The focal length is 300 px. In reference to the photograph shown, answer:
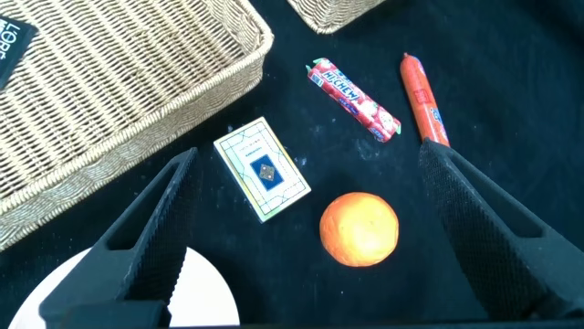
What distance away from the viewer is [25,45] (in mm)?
294

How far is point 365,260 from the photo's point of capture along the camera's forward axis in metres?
0.26

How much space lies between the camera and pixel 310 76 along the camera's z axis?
35.6cm

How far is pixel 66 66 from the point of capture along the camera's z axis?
29.8 cm

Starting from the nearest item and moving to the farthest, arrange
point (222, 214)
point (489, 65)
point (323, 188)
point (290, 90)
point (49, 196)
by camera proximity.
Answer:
point (49, 196), point (222, 214), point (323, 188), point (290, 90), point (489, 65)

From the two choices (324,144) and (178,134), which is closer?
(178,134)

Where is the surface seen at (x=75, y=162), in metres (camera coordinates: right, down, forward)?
(-0.159, -0.001, 0.220)

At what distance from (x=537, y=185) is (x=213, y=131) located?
0.43m

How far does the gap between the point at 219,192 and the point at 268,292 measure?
0.11 metres

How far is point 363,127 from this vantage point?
358mm

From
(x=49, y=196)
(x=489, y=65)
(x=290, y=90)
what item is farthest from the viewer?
(x=489, y=65)

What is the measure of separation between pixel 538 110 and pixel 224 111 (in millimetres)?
460

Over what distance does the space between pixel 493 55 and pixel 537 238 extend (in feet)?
1.59

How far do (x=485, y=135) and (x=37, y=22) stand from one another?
55.1cm

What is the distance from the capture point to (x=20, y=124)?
0.899 feet

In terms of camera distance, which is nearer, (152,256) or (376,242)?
(152,256)

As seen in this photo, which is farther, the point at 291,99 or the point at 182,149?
the point at 291,99

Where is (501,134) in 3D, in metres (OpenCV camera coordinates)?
(0.299, -0.040, 0.406)

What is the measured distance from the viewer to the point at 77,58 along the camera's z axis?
30.2 cm

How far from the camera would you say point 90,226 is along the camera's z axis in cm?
26.9

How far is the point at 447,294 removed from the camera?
322 mm

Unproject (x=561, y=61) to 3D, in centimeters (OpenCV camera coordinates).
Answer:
(44.9, -16.6, 47.7)

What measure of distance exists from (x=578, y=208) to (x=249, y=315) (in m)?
0.46
